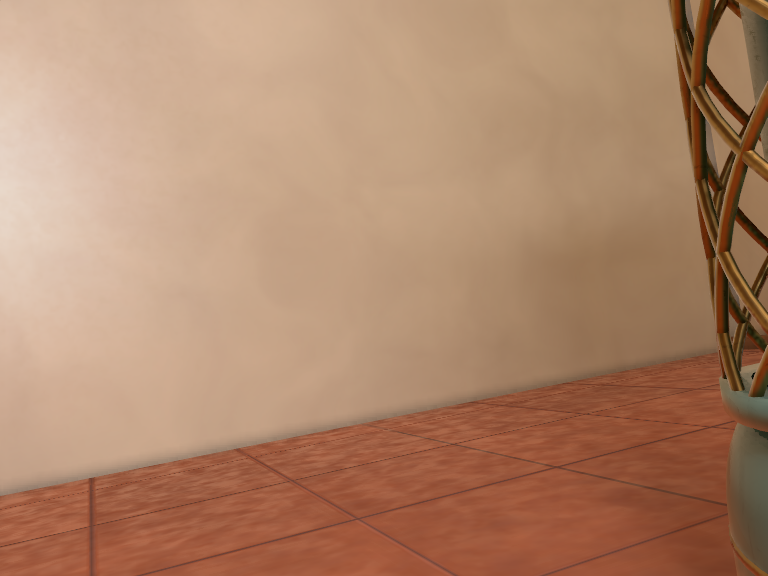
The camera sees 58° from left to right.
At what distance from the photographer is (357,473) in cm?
139.4

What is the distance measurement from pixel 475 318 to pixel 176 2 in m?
1.333

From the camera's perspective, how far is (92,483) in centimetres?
170.4

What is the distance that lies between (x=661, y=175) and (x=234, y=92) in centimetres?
165.8

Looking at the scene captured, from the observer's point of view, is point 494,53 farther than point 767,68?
Yes

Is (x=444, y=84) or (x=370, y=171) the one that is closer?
(x=370, y=171)

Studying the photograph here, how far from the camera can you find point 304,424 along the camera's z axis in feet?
6.649

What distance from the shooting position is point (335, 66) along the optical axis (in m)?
2.182

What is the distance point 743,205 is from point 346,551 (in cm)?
234.3

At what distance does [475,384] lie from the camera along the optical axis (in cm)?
226.5

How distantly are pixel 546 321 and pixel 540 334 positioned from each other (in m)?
0.053

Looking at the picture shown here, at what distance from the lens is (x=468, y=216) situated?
2.319 m

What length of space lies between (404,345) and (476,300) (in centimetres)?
30.6

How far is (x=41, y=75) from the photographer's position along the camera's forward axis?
1841 mm

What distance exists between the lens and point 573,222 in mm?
2490

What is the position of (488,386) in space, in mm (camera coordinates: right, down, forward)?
(347, 327, 2283)

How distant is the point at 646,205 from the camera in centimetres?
263.5

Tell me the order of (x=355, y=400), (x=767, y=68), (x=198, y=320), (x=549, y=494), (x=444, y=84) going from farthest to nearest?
(x=444, y=84) > (x=355, y=400) > (x=198, y=320) > (x=549, y=494) > (x=767, y=68)

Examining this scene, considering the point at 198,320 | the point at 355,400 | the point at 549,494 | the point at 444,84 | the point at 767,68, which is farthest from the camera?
the point at 444,84

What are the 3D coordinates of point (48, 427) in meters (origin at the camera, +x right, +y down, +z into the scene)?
(-0.860, 0.357, 1.764)

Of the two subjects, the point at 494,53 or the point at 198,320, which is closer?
the point at 198,320

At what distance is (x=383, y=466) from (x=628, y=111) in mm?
1864

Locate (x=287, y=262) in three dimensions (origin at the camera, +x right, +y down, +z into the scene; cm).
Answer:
(-28.8, -7.6, 205.6)
